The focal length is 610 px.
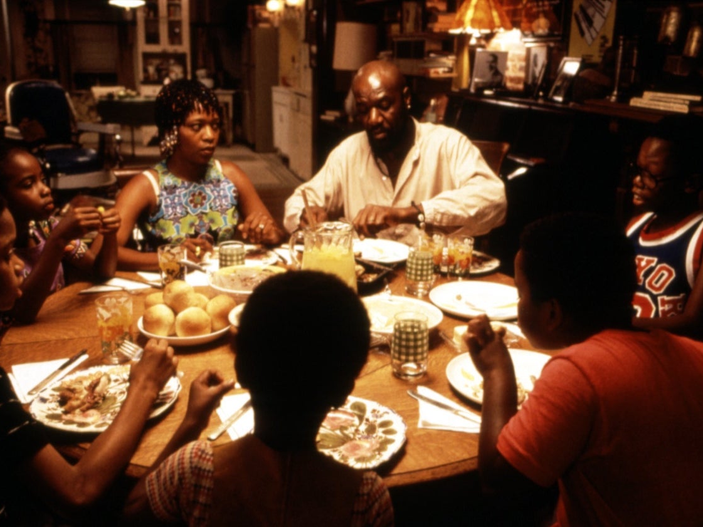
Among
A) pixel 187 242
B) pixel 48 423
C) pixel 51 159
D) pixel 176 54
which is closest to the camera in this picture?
pixel 48 423

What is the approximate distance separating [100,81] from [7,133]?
20.7 feet

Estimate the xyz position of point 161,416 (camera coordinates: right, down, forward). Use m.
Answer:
(-0.39, 0.31, 1.25)

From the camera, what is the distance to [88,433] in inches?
46.7

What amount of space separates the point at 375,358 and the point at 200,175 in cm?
144

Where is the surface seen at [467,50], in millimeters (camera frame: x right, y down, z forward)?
(974, -1791, 5123)

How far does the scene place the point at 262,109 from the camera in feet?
35.8

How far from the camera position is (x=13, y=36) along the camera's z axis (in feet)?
35.8

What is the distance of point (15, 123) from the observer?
6658 mm

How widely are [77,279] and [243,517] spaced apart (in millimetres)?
1609

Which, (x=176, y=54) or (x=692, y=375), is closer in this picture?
(x=692, y=375)

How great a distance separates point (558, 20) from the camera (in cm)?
410

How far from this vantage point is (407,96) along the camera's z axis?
2.84 m

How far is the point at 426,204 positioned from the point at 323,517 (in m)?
1.79

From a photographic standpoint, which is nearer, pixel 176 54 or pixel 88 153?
pixel 88 153

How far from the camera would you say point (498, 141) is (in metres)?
4.17

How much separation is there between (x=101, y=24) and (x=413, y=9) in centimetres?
837

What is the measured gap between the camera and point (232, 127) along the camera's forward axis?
12.1 m

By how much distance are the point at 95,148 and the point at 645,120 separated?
972cm

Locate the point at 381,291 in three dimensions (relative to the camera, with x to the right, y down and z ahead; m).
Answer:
(0.10, 0.09, 1.98)

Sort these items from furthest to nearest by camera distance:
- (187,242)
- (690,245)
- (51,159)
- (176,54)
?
1. (176,54)
2. (51,159)
3. (187,242)
4. (690,245)

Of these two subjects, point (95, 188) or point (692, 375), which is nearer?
point (692, 375)

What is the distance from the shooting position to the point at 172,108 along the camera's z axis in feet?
8.15
